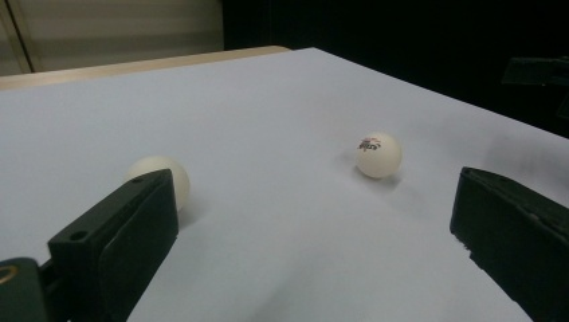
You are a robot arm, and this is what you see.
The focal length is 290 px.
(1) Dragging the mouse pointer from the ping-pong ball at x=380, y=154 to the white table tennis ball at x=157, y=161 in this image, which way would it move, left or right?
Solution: left
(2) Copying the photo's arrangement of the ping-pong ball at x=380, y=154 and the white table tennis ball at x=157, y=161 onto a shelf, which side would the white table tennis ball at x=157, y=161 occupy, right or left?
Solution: left
